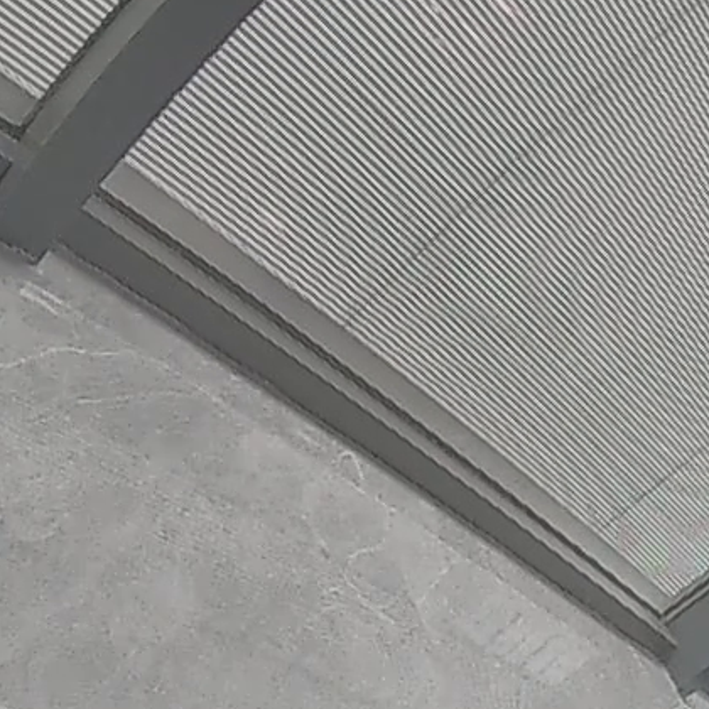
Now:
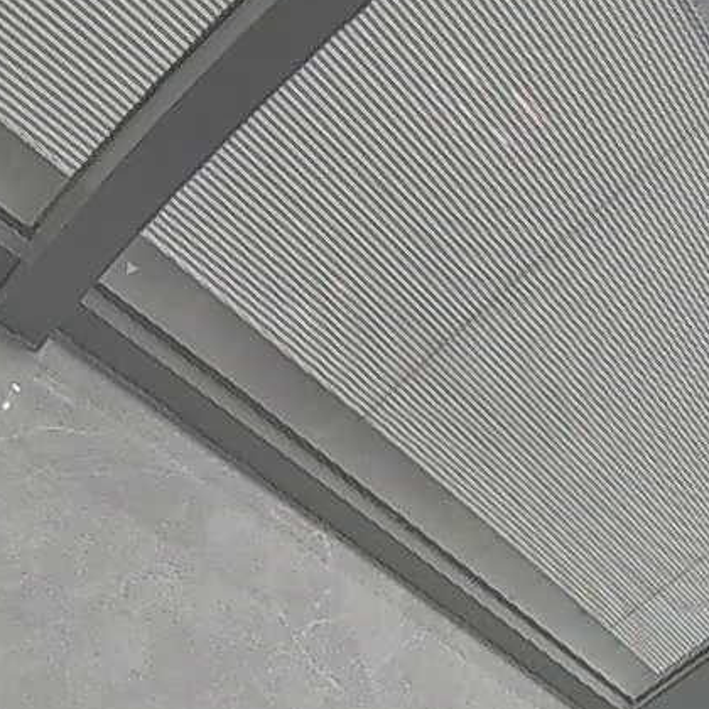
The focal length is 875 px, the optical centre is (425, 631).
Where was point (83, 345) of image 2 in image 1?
[85, 256]
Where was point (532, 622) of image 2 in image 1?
[563, 538]
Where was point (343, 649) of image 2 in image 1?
[388, 580]
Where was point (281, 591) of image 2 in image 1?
[320, 521]
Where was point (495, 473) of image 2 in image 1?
[528, 383]
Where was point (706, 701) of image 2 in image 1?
out of view
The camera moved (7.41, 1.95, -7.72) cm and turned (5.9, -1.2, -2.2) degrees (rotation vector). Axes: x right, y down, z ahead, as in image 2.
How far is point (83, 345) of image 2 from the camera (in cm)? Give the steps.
Match in image 1: (85, 256)
Lens distortion: too large to triangulate
Depth ~ 91.6 cm
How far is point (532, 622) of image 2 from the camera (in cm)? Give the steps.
Match in image 1: (563, 538)
Lens distortion: small
With the camera's turn undone = (563, 538) rotated by (-5.9, 1.2, 2.2) degrees = (583, 634)
Parallax in x = 583 - 532 = 51 px
Pixels from centre = 583 - 425 = 158 px
Depth = (focal length * move right - pixels from centre * move ahead) / parallax = (875 * 7.41 - 158 * (-7.72)) / 51 = (6483.75 - (-1219.76)) / 51 = 7703.51 / 51 = 151.0 cm
